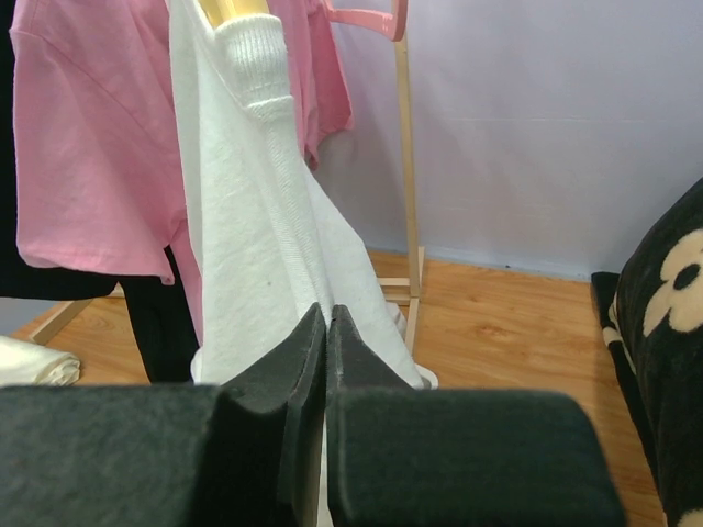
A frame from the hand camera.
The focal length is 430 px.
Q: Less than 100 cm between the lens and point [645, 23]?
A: Yep.
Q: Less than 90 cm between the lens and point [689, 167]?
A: Yep.
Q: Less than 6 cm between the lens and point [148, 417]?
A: Yep.
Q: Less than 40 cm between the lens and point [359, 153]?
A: Nope.
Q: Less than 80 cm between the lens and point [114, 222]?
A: Yep.
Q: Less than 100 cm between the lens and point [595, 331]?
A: Yep.
